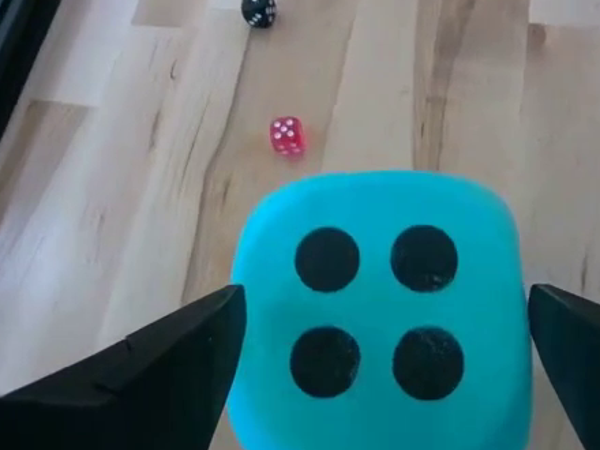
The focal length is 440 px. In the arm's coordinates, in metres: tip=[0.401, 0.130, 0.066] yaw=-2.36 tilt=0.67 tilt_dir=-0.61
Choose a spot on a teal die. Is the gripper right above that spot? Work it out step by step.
Teal die: at (382, 381)
Going straight down, the gripper lands at: (389, 300)
Gap right in the image: about -0.003 m
Gap up in the image: about -0.018 m
Image right, in the arm's axes = (cos(yaw), sin(yaw)) = (cos(-2.36), sin(-2.36)) = (-0.710, -0.704)
Image up, in the arm's axes = (-sin(yaw), cos(yaw)) = (0.704, -0.710)
Move = gap right * image right + gap up * image up = -0.003 * (-0.710, -0.704) + (-0.018) * (0.704, -0.710) = (-0.011, 0.015) m
Target = tip + move = (0.401, 0.130) + (-0.011, 0.015) = (0.390, 0.145) m
Length of the move = sqrt((-0.011)^2 + 0.015^2) = 0.019 m
Lined up (within 0.02 m)? 0.019 < 0.02, so yes
